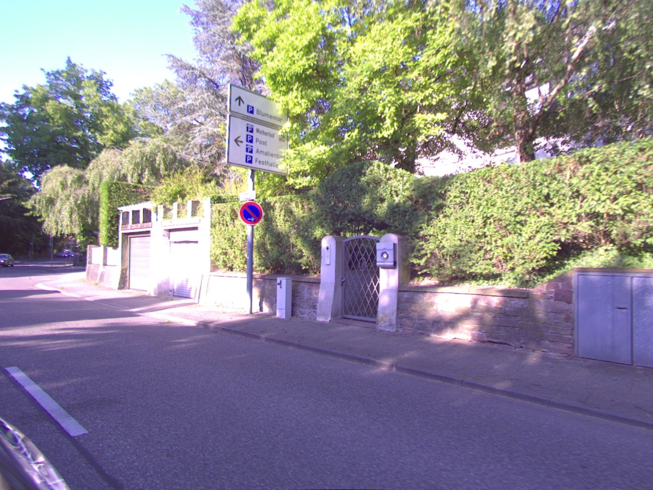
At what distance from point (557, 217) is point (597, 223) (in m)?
0.62

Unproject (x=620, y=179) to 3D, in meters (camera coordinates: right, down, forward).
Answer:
(4.10, -0.89, 5.48)

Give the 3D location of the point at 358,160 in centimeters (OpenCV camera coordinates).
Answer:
(79, -199, 986)

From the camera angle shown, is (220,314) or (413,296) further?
(220,314)

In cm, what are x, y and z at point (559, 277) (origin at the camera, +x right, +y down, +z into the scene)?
(380, 52, 646)

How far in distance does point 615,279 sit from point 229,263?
31.5ft

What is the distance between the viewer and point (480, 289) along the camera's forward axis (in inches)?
282

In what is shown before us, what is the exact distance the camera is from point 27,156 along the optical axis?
33111 mm

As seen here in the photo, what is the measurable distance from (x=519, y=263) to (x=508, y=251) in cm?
36

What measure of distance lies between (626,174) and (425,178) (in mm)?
3127

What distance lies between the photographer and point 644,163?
5.50 meters

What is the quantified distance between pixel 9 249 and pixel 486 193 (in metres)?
99.0

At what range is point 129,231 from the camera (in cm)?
1702

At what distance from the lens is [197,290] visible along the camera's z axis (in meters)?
13.0

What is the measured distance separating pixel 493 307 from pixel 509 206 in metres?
1.63

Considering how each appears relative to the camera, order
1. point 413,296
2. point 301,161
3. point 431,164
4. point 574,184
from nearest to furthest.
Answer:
point 574,184
point 413,296
point 301,161
point 431,164

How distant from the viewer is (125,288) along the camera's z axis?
17932 mm

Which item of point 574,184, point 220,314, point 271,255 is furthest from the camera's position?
point 271,255

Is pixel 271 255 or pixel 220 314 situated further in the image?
pixel 271 255

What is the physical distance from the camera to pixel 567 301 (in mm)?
5813

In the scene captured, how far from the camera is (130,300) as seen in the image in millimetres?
15032

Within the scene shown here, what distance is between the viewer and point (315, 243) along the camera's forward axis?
9.63 m

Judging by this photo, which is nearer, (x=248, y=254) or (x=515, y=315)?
(x=515, y=315)
